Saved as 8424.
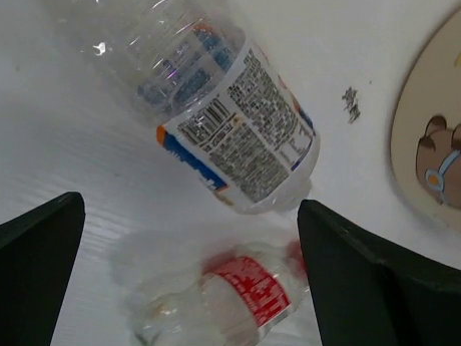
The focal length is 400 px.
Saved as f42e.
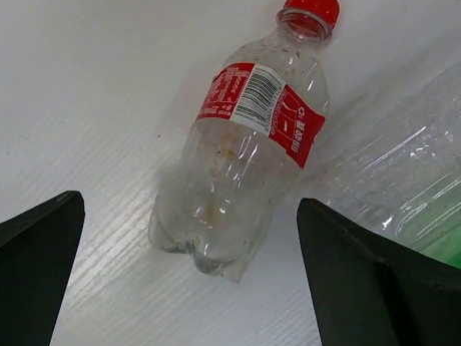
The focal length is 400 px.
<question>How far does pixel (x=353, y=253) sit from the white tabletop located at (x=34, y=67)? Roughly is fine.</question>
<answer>9 inches.</answer>
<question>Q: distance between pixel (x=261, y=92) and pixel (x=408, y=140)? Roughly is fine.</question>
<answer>4 inches.</answer>
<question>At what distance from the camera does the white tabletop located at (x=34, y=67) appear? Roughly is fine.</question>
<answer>9 inches.</answer>
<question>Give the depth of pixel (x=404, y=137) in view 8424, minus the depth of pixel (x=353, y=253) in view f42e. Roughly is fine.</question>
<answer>9 inches.</answer>
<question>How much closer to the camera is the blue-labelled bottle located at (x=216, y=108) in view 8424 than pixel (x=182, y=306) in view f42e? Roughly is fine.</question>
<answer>3 inches.</answer>
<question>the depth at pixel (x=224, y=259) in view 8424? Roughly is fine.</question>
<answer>12 inches.</answer>
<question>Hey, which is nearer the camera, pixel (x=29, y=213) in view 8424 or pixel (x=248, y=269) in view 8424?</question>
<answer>Pixel (x=29, y=213) in view 8424.</answer>
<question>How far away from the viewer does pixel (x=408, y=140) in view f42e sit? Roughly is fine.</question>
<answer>9 inches.</answer>
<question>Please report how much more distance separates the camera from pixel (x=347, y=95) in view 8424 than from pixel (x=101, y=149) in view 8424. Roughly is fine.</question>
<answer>3 inches.</answer>
